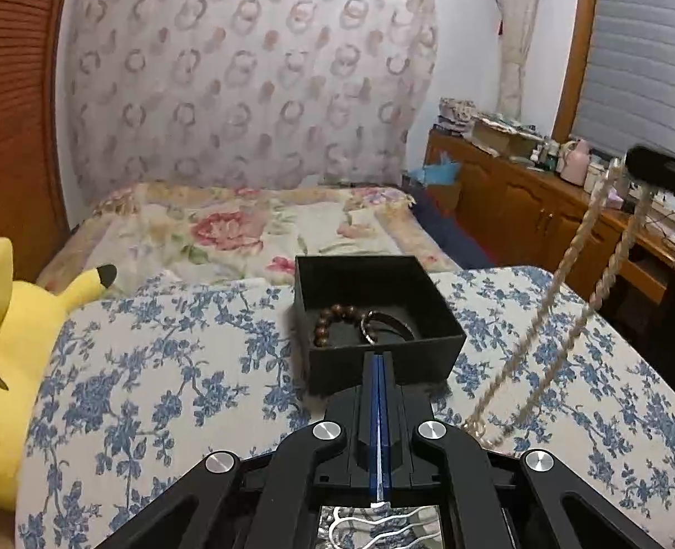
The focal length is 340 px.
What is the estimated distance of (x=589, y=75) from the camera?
1329mm

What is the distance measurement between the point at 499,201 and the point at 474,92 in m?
1.047

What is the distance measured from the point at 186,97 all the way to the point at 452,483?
2099mm

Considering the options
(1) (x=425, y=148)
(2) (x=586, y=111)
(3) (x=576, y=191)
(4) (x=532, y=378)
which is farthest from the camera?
(1) (x=425, y=148)

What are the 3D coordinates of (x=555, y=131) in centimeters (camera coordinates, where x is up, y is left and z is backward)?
(87.2, -127.5, -161.1)

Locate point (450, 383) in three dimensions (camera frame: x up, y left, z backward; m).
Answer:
(-0.099, -0.100, -0.287)

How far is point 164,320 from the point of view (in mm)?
320

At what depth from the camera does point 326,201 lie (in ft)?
4.512

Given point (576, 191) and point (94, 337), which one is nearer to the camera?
point (94, 337)

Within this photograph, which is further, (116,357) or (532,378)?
(532,378)

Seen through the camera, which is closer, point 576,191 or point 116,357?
point 116,357

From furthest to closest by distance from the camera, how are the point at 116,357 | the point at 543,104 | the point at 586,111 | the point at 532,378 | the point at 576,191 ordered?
the point at 543,104
the point at 586,111
the point at 576,191
the point at 532,378
the point at 116,357

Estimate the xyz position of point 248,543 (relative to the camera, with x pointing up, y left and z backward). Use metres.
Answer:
(-0.049, 0.018, -0.047)

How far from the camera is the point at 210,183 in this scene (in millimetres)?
1968

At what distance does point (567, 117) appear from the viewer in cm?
153.1

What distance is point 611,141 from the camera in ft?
4.304

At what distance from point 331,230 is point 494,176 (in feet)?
3.498

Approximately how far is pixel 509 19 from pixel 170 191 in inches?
87.15

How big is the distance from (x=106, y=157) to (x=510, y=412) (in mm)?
2252

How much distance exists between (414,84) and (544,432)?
2207mm

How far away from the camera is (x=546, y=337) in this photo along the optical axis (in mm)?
348

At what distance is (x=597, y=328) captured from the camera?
36.7 centimetres

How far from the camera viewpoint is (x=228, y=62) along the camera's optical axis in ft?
5.262
